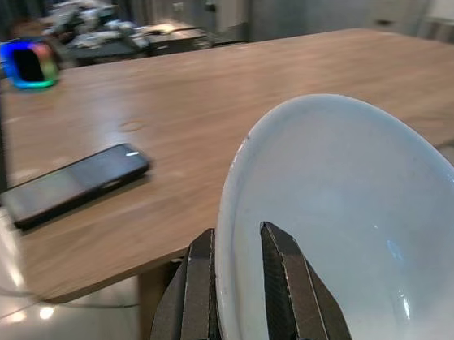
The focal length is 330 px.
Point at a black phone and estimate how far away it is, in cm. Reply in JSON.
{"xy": [71, 184], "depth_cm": 33.4}
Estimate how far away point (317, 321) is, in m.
0.068
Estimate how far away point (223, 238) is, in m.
0.083
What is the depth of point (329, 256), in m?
0.146
